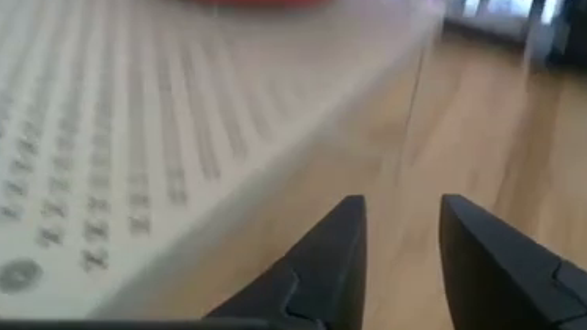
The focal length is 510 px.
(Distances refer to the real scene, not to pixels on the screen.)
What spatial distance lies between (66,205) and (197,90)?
0.08 m

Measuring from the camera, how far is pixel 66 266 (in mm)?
144

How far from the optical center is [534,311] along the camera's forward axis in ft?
0.20

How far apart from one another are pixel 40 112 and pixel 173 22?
0.336 feet

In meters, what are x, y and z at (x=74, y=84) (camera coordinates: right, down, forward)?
(-0.088, -0.034, 0.220)

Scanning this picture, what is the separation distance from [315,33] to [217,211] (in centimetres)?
15.5

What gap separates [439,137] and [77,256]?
38.0 cm

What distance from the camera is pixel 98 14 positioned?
281 millimetres

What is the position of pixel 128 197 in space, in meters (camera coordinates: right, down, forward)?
(-0.050, 0.010, 0.167)

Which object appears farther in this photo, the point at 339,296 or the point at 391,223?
the point at 391,223

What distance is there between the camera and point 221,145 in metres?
0.19

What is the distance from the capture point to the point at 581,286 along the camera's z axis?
6.3 cm

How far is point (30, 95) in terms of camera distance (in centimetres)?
21.0

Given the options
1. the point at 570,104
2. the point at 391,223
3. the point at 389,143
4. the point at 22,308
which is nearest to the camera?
the point at 22,308

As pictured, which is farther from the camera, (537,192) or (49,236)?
(537,192)

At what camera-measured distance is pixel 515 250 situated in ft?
0.24

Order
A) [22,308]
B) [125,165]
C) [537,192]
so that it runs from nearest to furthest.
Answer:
[22,308] → [125,165] → [537,192]

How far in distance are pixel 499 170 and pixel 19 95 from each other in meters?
0.36

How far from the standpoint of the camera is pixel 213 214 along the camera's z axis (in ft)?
0.54

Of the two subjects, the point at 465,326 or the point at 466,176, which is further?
the point at 466,176

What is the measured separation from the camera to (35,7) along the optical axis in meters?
0.28

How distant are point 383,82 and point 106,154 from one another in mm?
149

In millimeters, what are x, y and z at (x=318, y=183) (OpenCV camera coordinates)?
(21, 14, 400)
